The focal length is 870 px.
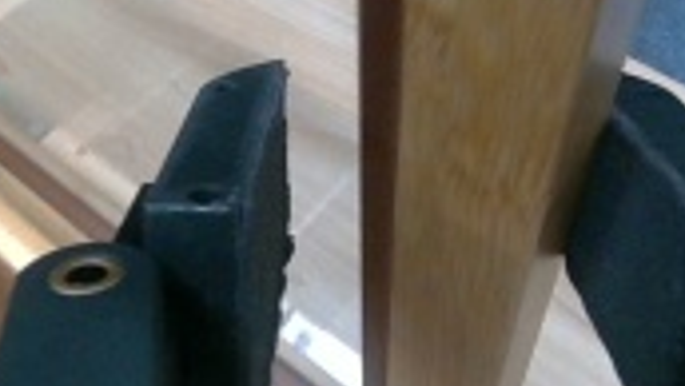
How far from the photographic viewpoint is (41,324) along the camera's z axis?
0.065 metres

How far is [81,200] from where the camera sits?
246mm

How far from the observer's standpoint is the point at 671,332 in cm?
8.0

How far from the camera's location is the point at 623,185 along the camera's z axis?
0.282 feet

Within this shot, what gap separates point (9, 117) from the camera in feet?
0.841

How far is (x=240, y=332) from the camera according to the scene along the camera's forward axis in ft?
0.256

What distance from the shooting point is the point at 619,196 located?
87 millimetres

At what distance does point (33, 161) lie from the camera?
0.257 metres

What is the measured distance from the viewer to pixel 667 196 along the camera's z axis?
78 mm
